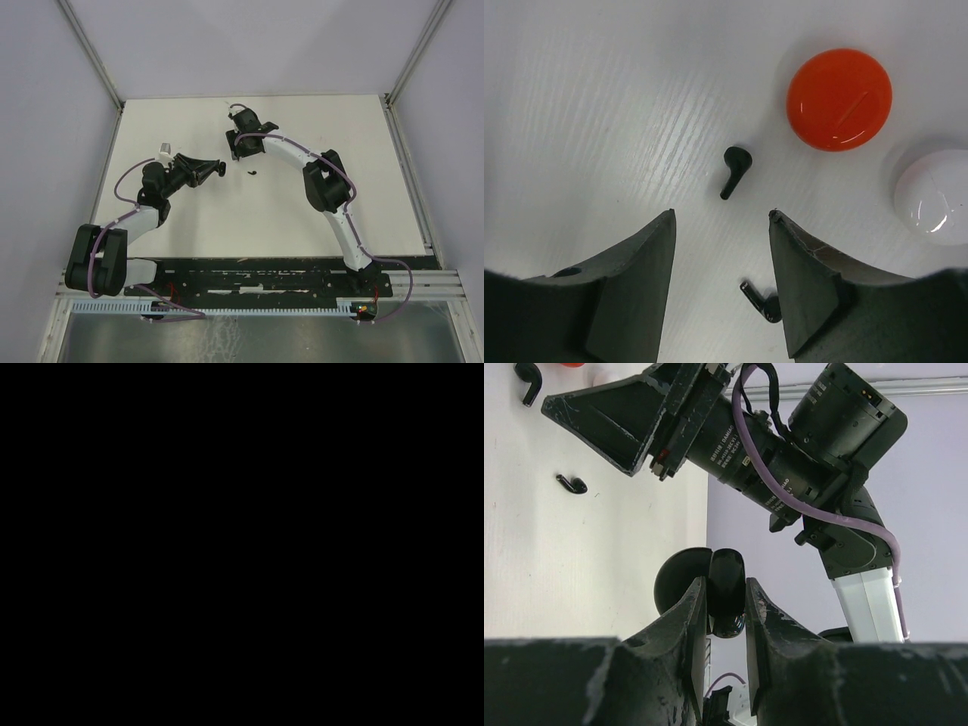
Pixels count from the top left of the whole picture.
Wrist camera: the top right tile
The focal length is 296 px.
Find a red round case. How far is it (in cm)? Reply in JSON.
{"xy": [838, 98], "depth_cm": 14.0}
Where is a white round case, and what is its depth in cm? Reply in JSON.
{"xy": [933, 197], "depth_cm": 14.5}
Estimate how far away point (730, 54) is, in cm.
15.8
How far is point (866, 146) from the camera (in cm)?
16.0
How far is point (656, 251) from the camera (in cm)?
10.4
